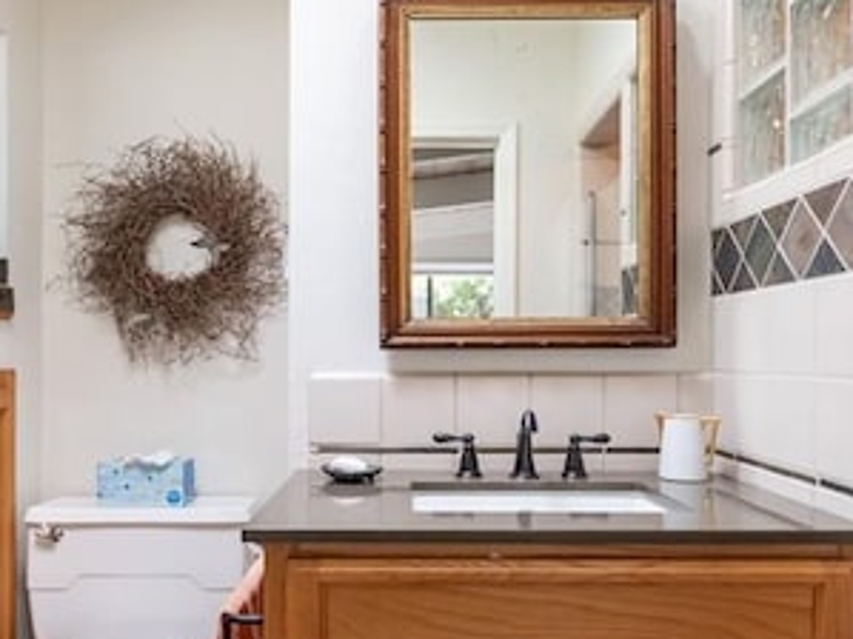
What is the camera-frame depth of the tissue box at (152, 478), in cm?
225.0
